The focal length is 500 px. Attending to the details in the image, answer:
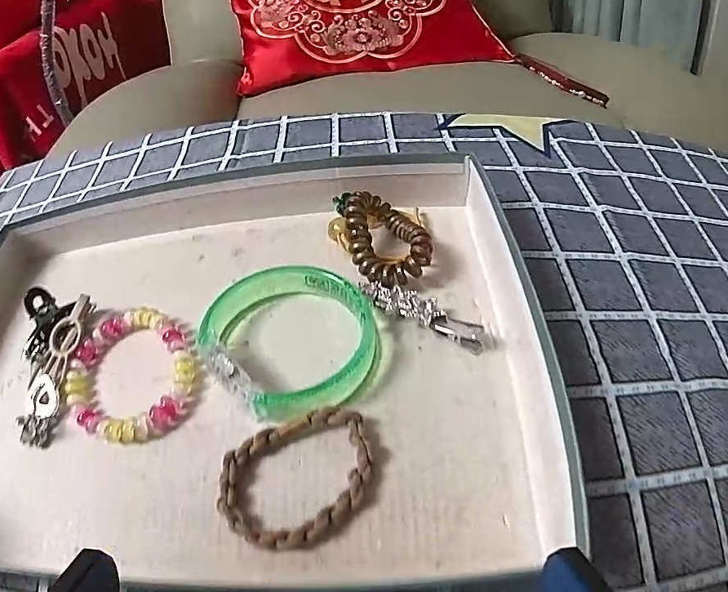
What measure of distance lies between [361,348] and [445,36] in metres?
0.673

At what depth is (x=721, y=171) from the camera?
0.329m

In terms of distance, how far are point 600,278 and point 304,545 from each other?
195 millimetres

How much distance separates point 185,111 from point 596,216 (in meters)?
0.537

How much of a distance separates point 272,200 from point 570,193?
18.1cm

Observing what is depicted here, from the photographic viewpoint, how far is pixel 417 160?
264 mm

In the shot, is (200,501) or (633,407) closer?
(200,501)

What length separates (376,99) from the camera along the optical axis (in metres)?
0.618

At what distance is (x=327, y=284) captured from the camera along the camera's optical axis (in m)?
0.228

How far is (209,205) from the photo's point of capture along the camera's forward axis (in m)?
0.276

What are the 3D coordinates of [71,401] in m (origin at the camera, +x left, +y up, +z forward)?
(0.130, -0.041, 0.193)

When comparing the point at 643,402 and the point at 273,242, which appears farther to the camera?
the point at 273,242

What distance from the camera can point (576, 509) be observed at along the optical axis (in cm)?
13.0

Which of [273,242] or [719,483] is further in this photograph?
[273,242]

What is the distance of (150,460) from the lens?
17.9 centimetres

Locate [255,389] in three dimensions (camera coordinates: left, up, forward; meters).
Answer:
(0.043, -0.036, 0.191)

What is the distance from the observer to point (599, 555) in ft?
0.485

